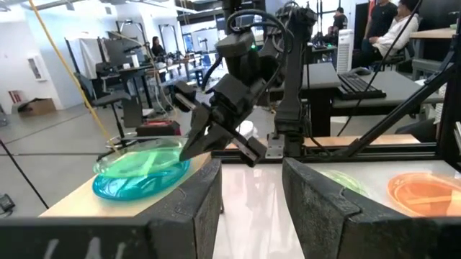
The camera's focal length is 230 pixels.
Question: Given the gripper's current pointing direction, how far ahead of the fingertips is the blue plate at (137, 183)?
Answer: Approx. 20.5 cm.

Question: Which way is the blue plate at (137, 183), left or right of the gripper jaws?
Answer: I'd say left.

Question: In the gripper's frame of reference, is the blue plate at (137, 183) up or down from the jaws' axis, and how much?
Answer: It's 13.7 cm down.

